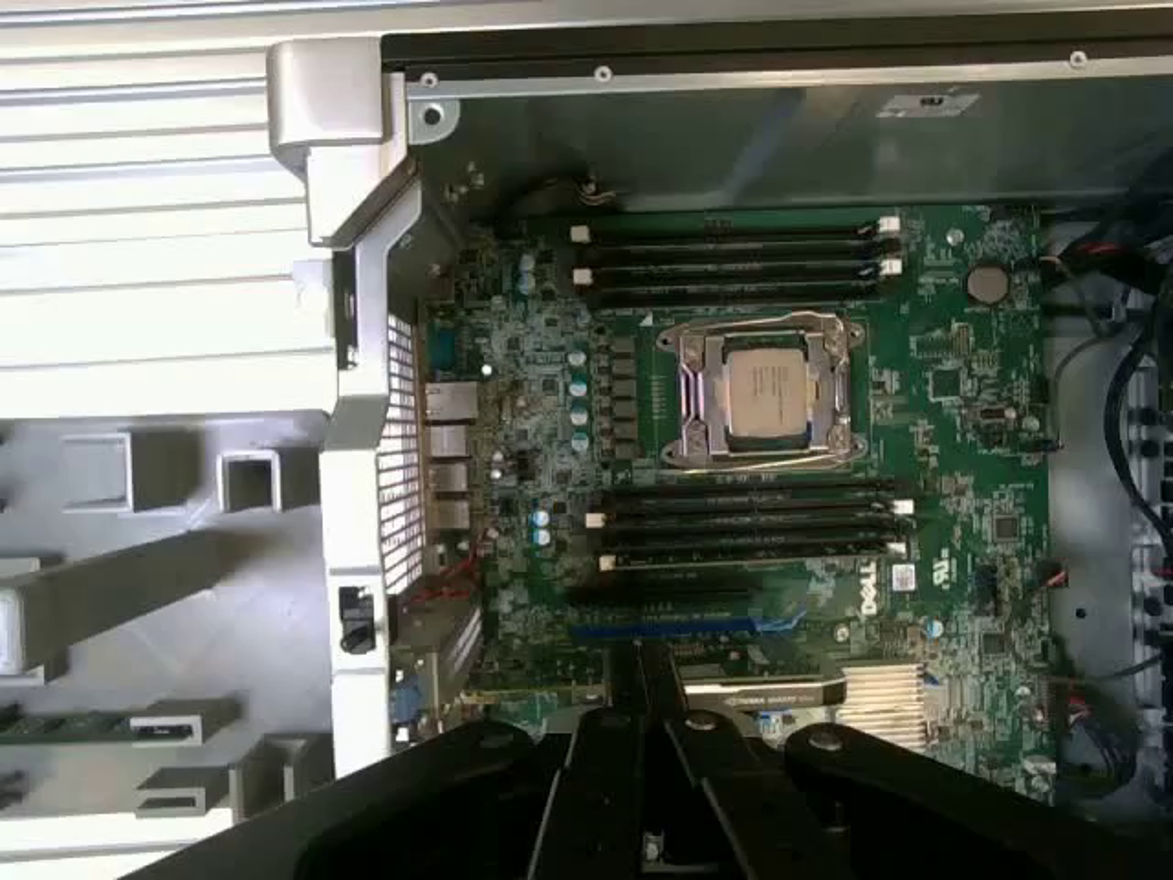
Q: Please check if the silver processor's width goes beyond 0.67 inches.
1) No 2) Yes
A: 2
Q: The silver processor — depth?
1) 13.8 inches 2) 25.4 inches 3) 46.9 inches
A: 1
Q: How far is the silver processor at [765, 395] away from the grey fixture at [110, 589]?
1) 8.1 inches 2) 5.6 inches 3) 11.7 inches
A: 3
